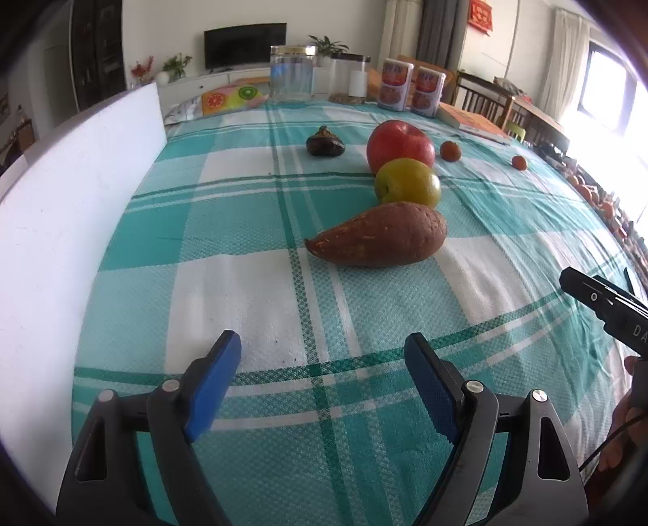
Looking at the reddish sweet potato near 403,232, how wide is it? (in centimetres) Number only.
Answer:
3.5
What is the Euclidean distance between the reddish sweet potato near 403,232 and the red apple near 395,139? (in centimetres) Number only.
Answer:
10.6
